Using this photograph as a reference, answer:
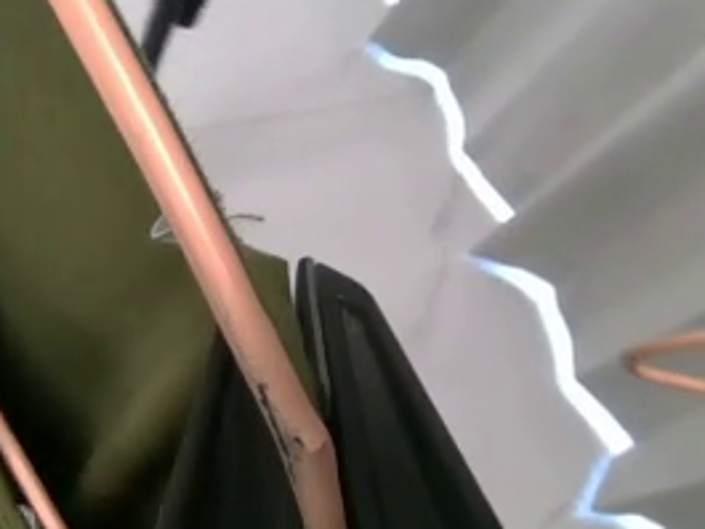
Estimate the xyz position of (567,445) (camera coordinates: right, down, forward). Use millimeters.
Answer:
(319, 274, 1353)

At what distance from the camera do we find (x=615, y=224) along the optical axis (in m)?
1.273

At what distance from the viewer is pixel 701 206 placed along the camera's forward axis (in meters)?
1.172

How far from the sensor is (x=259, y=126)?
1.346m

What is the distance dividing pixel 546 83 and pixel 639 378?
1.471 ft

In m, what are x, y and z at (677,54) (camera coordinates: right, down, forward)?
(0.394, -0.259, 1.153)

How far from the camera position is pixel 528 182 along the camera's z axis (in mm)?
1409

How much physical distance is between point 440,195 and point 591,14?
35.6 centimetres

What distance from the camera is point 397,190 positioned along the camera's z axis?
1417 millimetres

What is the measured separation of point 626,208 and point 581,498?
428 mm

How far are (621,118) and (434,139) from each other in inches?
13.31

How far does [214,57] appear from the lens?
1.366 metres

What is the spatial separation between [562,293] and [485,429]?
253 millimetres

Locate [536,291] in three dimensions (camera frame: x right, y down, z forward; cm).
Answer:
(28.2, 4.3, 142.3)

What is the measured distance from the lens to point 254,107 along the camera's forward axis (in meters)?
1.358

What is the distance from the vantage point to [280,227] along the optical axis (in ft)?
4.225

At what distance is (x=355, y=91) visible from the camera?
4.804 ft

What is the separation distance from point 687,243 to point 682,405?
0.765ft
